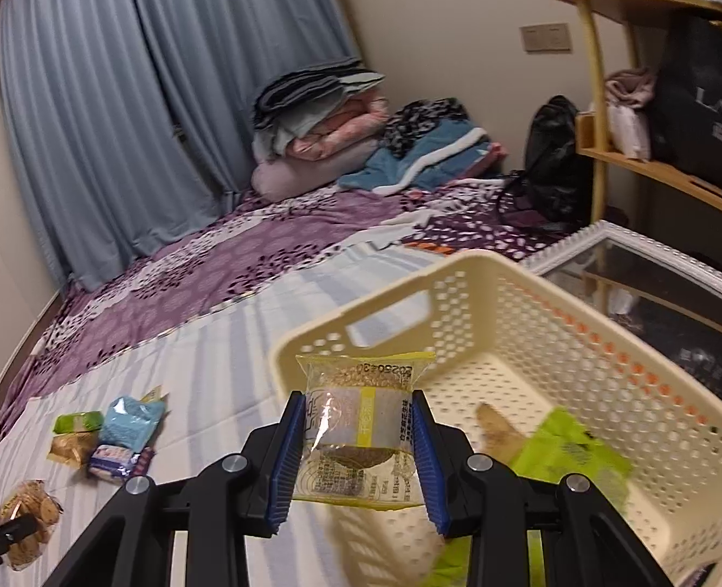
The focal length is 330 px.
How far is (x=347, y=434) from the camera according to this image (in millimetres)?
102

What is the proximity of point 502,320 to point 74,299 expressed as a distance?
1813mm

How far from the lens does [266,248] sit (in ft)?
3.25

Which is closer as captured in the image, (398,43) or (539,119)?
(539,119)

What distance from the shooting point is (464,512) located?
6.1 cm

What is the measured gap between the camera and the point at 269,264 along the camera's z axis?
2.905 ft

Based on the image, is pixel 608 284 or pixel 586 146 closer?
pixel 608 284

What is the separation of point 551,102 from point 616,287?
0.58m

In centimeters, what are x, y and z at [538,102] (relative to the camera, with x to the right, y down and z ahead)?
(54.2, -59.6, 79.7)

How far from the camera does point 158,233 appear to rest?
1.38m

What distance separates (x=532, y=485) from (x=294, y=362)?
190mm

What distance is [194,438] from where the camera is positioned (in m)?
0.31

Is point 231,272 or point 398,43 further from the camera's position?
point 398,43

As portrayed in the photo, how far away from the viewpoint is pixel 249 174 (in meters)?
1.54

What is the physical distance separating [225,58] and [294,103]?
63.0 centimetres

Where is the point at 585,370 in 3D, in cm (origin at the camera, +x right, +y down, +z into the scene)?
(15.2, 4.9, 18.4)

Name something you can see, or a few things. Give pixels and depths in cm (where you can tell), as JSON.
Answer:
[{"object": "cream basket", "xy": [630, 391], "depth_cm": 14.6}, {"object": "small clear snack packet", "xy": [364, 434]}]

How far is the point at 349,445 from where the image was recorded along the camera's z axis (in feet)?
0.33
